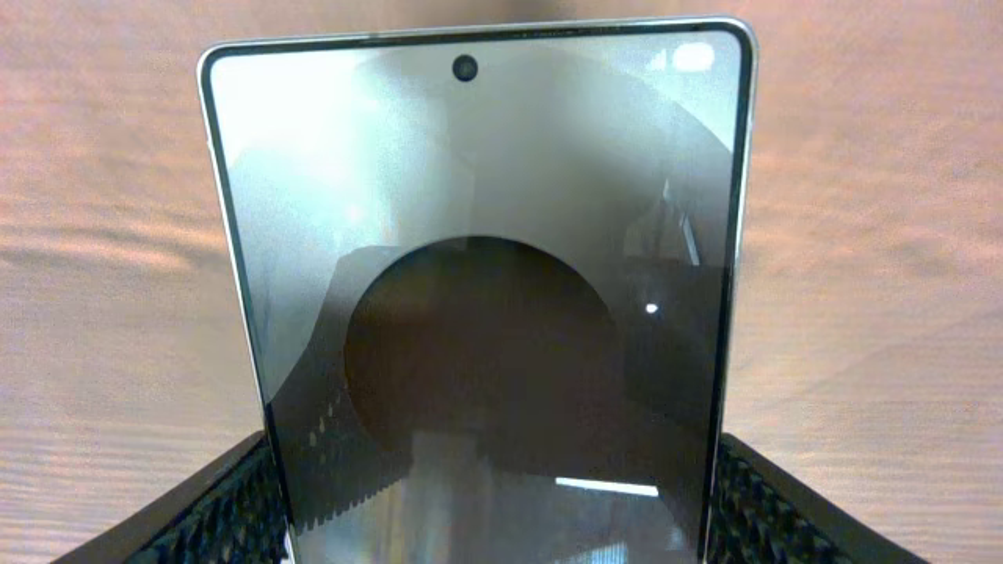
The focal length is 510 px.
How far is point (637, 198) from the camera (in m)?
0.072
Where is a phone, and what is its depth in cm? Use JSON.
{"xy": [481, 174], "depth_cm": 7.3}
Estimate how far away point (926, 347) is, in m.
0.208
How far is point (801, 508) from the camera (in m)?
0.065
